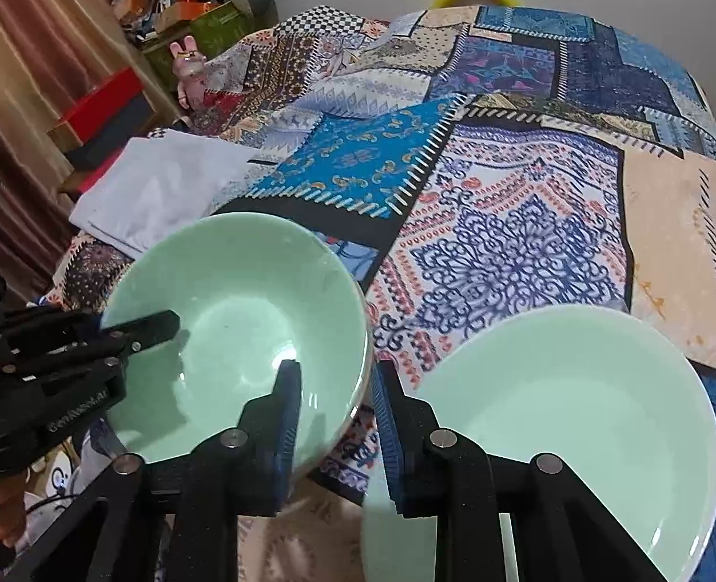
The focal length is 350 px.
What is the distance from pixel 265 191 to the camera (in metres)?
0.316

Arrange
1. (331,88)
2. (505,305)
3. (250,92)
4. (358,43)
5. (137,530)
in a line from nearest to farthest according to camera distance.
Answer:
(137,530) < (505,305) < (331,88) < (358,43) < (250,92)

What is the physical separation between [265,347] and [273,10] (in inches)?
68.51

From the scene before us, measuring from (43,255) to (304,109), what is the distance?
1.446m

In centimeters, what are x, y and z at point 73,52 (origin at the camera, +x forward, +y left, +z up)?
(87.0, 119.4, 103.3)

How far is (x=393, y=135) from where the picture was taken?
315 mm

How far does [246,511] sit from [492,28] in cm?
79.0

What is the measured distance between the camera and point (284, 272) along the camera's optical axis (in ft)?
0.537

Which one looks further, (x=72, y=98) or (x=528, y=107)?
(x=72, y=98)

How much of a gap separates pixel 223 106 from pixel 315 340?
33.29 inches

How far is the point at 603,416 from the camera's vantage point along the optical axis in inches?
5.53

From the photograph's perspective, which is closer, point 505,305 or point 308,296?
point 308,296

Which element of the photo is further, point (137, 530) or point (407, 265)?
point (407, 265)

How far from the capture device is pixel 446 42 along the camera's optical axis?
1.802 feet

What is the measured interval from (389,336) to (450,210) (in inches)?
4.31

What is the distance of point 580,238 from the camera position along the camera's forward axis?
7.87 inches

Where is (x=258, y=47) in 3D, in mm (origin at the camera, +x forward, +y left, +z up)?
(741, 249, 638)

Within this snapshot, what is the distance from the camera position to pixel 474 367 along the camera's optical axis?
15.7 cm

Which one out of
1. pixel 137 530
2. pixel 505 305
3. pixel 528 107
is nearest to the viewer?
pixel 137 530

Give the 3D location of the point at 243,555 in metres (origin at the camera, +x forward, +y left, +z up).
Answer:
(0.142, 0.058, -0.142)

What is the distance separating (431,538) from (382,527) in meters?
0.023

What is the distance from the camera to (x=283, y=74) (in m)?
0.759

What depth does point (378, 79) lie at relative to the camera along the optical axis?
0.478 metres
